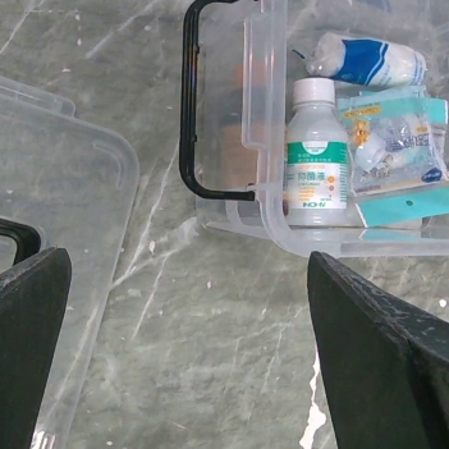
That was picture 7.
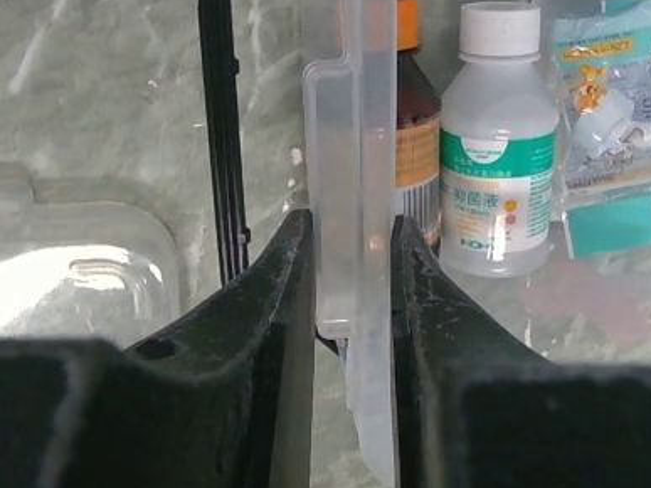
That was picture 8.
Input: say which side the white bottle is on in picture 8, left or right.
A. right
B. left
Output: A
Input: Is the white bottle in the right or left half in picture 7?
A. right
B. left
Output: A
